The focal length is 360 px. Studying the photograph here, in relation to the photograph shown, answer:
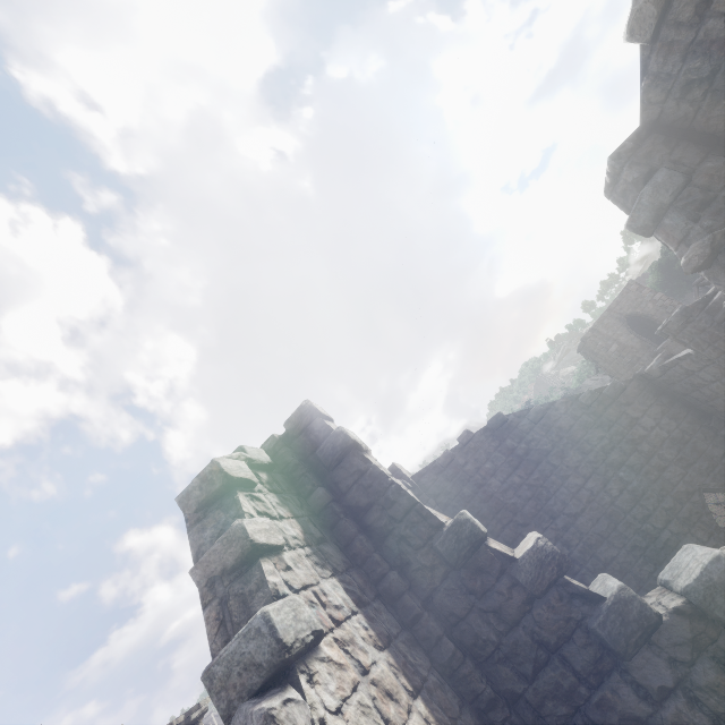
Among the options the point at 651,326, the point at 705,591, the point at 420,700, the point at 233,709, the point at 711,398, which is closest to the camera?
the point at 233,709

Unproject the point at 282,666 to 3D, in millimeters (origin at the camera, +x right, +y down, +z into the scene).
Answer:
(-617, 2352, 2803)

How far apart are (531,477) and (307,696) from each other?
12525 mm

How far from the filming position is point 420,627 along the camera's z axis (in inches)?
189

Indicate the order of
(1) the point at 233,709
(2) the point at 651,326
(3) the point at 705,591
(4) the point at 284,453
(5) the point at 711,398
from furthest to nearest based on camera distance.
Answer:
(2) the point at 651,326, (5) the point at 711,398, (4) the point at 284,453, (3) the point at 705,591, (1) the point at 233,709

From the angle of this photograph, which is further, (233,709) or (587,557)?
(587,557)

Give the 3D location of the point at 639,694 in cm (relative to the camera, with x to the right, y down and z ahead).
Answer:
(312, 374, 408)

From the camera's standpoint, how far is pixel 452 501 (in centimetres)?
1390

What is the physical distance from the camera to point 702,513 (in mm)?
11344

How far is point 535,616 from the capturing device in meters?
4.64

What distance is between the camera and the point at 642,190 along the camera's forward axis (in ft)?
19.7

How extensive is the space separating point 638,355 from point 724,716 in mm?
30346

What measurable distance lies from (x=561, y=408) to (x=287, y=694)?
540 inches

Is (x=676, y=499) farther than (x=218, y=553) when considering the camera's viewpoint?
Yes

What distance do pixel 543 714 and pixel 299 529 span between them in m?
3.61

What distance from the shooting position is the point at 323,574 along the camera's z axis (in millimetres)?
4367

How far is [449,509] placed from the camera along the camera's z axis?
13.9m

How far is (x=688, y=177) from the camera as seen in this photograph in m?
5.84

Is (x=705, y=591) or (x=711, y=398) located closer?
(x=705, y=591)

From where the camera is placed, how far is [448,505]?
45.6ft

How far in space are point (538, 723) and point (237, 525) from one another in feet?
14.1

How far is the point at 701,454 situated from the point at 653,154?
10628mm

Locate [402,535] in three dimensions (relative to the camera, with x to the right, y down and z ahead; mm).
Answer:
(612, 2630, 5520)
